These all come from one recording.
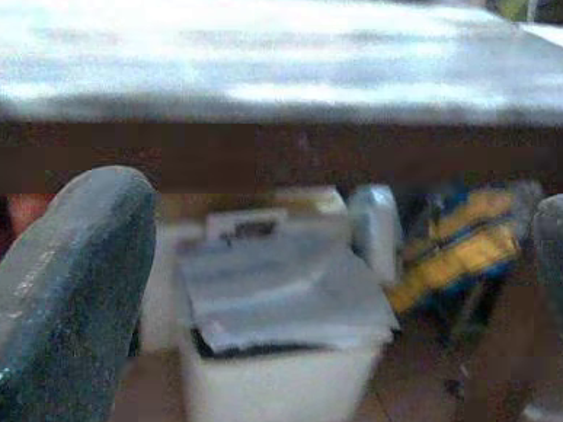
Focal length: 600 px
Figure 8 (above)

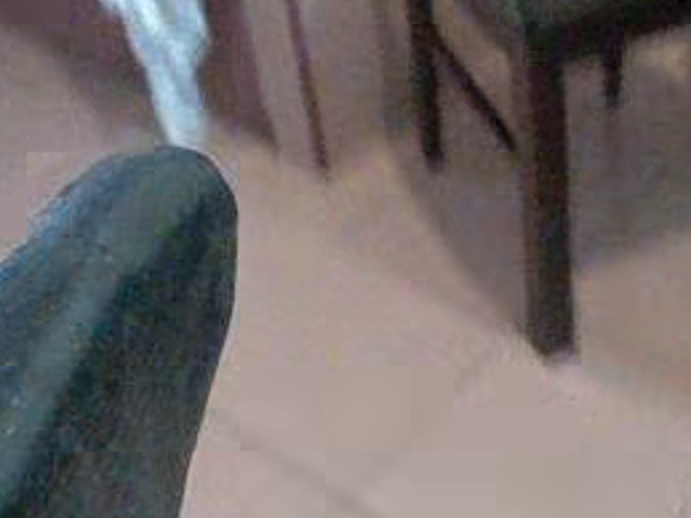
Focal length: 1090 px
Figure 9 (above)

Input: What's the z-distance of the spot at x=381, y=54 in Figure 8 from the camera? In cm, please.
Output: Roughly 53.8 centimetres.
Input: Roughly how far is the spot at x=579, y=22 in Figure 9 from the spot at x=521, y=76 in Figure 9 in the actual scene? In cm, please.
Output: Roughly 7.3 centimetres.
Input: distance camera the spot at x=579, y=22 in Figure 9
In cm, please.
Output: Roughly 90.9 centimetres.
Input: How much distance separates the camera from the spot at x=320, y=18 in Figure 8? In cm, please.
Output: Roughly 64.5 centimetres.
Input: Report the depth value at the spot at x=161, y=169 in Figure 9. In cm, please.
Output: Roughly 9.3 centimetres.
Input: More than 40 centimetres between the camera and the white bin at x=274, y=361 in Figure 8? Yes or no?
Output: Yes.
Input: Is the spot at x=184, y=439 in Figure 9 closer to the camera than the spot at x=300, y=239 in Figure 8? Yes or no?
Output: Yes.
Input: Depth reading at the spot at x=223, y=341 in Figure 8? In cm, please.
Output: Roughly 86.1 centimetres.
